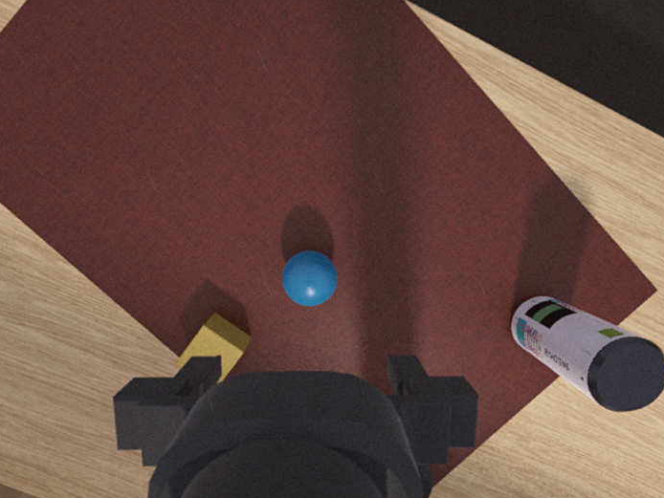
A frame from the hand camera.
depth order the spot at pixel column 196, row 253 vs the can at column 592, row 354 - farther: spot at pixel column 196, row 253
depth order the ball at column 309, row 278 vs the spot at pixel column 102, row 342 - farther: spot at pixel column 102, row 342
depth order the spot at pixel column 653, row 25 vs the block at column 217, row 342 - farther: spot at pixel column 653, row 25
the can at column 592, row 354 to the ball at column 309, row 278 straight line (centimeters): 24.5
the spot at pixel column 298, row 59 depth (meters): 0.345
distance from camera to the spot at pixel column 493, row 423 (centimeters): 41.3
